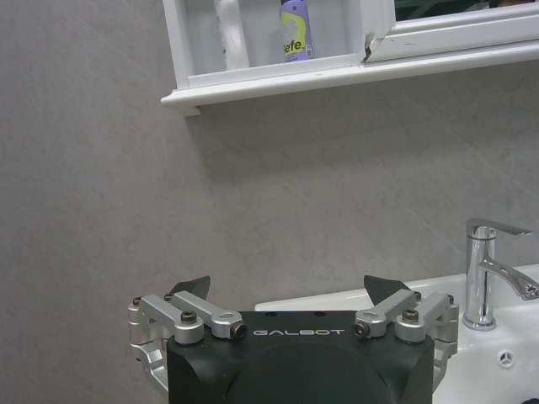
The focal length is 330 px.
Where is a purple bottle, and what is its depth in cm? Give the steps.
Pixel: (295, 33)
Edges: (282, 31), (309, 29)
Apparent size = sqrt((309 - 282)^2 + (31 - 29)^2) = 27 px
Actual size: about 4.1 cm
Depth = focal length * actual size / apparent size = 330 * 4.1 / 27 = 50.1 cm
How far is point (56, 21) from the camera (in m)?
0.56
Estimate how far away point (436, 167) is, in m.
0.61
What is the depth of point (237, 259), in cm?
63.2
